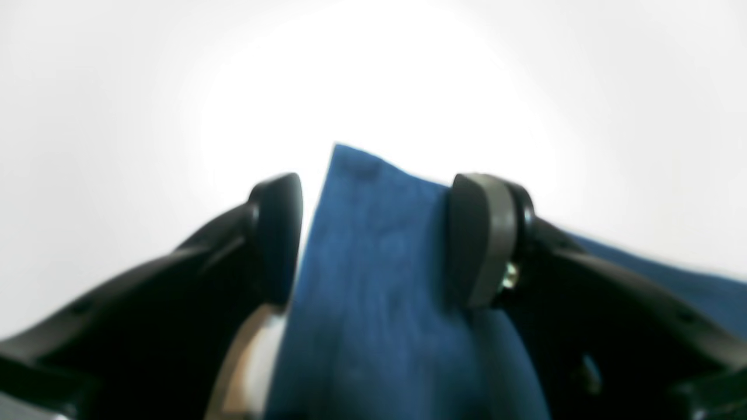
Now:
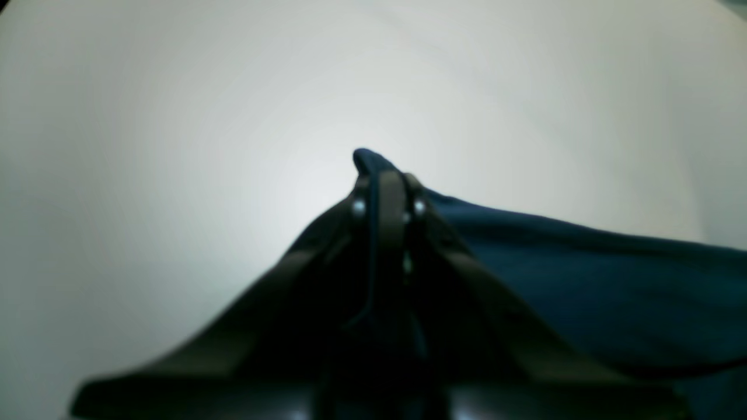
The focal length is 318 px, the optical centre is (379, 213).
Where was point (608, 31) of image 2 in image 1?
out of view
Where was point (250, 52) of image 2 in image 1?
[243, 28]
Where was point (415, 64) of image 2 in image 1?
[527, 84]
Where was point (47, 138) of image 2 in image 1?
out of view
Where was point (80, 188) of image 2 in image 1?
out of view
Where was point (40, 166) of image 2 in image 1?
out of view
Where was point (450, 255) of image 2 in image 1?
on the gripper
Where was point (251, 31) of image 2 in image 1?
out of view
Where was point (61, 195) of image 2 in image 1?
out of view
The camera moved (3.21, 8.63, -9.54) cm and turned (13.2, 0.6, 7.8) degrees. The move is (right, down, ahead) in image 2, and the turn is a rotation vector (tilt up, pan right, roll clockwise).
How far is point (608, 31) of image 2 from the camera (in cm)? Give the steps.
In image 1: out of view, so can't triangulate
Depth ≈ 29.8 cm
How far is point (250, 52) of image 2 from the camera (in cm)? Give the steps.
In image 1: (243, 28)
Lens distortion: small
Without the rotation = (243, 28) rotated by (-13.2, -0.6, -7.8) degrees = (234, 133)
Disparity in y = 133 - 52 = 81 px
Pixels from centre = 133 - 213 = -80 px
Depth = (focal length · move down - pixels from centre · move ahead) / disparity = (318 · 8.63 - (-80) · (-9.54)) / 81 = (2744.34 - 763.2) / 81 = 1981.14 / 81 = 24.5 cm
